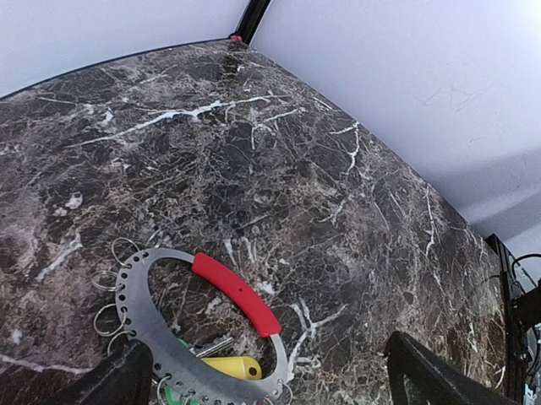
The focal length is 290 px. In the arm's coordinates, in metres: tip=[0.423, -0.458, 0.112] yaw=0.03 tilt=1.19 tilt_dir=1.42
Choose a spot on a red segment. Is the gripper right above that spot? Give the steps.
Red segment: pixel (205, 266)
Going straight down, the gripper lands at: (210, 381)
Error right in the image ≈ -0.011 m
Error up in the image ≈ 0.080 m
Image right, in the arm's axes = (cos(yaw), sin(yaw)) = (cos(0.03), sin(0.03)) = (1.000, 0.030)
Image up, in the arm's axes = (-sin(yaw), cos(yaw)) = (-0.030, 1.000)
Move = error right · image right + error up · image up = -0.011 · (1.000, 0.030) + 0.080 · (-0.030, 1.000) = (-0.013, 0.080) m
Goal = tip + move = (0.423, -0.458) + (-0.013, 0.080) = (0.410, -0.378) m
Length of the move = √((-0.013)² + 0.080²) = 0.081 m
Lined up (within 0.02 m)? 0.081 ≥ 0.02, so no
